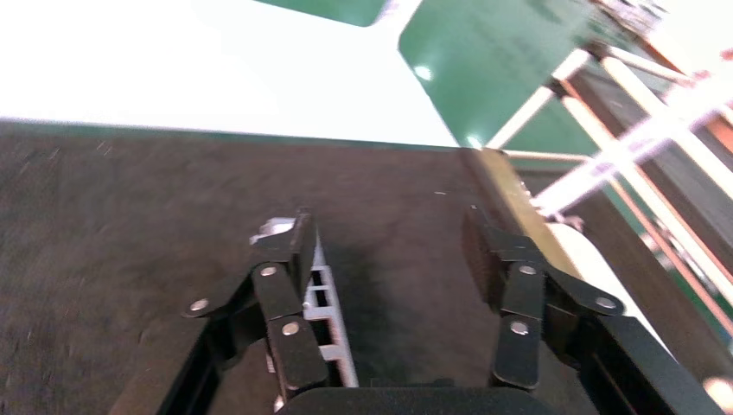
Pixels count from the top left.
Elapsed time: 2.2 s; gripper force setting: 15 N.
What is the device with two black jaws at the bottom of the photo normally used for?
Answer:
It is normally used for grasping and holding objects.
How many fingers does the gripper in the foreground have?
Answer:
Two fingers.
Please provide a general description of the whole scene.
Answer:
A black two-fingered gripper extends from the bottom of the view over a dark, flat surface, with a light-coloured slotted piece near its left finger. A bright white area and green surfaces lie beyond the dark surface. On the right there is a framework of pale bars, which appears somewhat blurred.
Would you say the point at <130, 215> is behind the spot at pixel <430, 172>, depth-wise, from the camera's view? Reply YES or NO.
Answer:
NO
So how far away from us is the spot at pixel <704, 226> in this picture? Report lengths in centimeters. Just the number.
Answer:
68.7
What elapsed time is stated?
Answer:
2.2 s.
